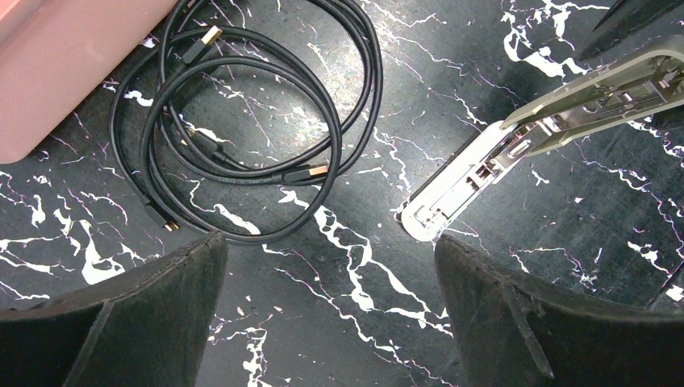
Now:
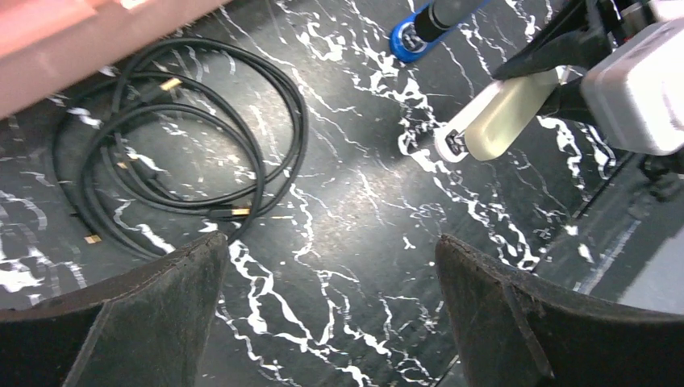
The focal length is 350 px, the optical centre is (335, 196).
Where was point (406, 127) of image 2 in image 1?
[513, 24]
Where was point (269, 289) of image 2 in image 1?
[369, 259]
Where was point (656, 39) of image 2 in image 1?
out of view
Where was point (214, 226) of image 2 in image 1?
[293, 194]
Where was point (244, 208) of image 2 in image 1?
[322, 165]
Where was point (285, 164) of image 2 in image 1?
[360, 105]
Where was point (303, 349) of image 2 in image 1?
[422, 324]
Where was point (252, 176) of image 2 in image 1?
[325, 128]
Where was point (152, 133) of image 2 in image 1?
[208, 101]
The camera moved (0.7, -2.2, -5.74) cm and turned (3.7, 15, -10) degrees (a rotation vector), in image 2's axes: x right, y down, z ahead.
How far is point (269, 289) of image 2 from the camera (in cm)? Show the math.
Match in image 1: (369, 259)
Lens distortion: small
Corrected for the turn = (369, 259) rotated by (-3.7, -15, 10) degrees = (263, 281)
Shift in y = 281 - 289 = -8 px, too small to triangulate
Estimated depth ~ 31.1 cm
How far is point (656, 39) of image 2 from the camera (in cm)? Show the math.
Match in image 1: out of view, so can't triangulate
Estimated depth ~ 14.2 cm
